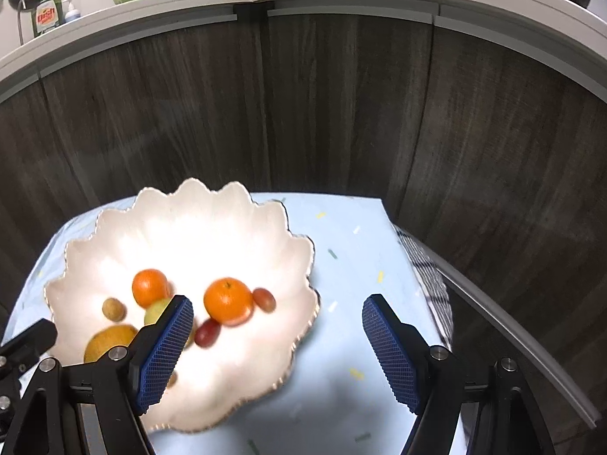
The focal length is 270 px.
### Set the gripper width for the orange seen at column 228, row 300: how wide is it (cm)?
From the image, the width of the orange seen at column 228, row 300 is estimated at 4.7 cm.

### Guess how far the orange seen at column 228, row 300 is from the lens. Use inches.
The camera sees the orange seen at column 228, row 300 at a depth of 9.1 in.

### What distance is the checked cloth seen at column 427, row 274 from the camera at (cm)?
The camera sees the checked cloth seen at column 427, row 274 at a depth of 27.9 cm.

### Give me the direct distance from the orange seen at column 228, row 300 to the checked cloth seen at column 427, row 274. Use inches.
Measured in 3D, the distance from the orange seen at column 228, row 300 to the checked cloth seen at column 427, row 274 is 8.8 in.

